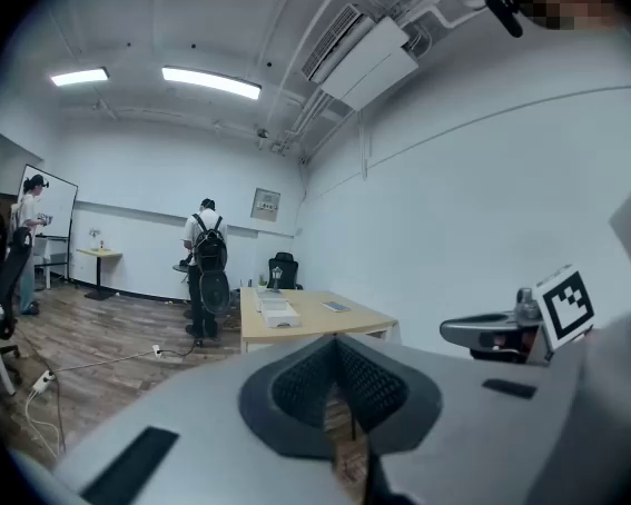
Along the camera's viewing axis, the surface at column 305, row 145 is 9 feet out.
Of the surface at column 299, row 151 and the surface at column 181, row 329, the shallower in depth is the surface at column 181, row 329.
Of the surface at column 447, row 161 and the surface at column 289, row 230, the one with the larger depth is the surface at column 289, row 230.
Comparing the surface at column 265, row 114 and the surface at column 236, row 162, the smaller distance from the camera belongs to the surface at column 265, row 114.
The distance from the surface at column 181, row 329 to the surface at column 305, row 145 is 11 feet.
